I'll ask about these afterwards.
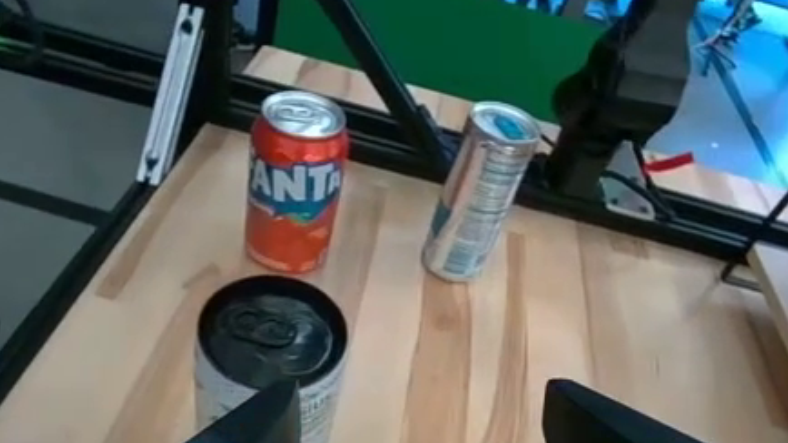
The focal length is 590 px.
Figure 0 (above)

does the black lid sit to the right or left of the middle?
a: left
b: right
a

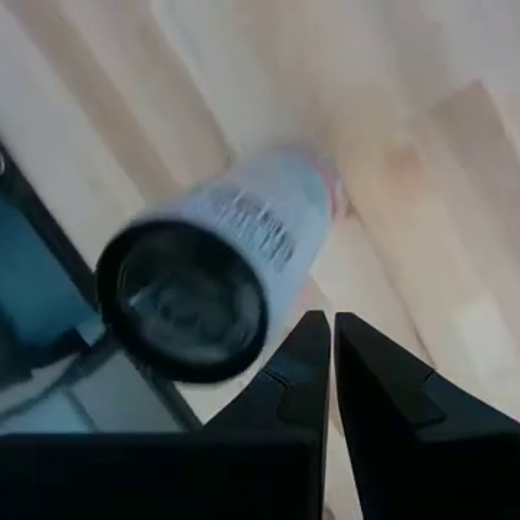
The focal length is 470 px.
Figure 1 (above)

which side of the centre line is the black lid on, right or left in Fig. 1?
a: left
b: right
a

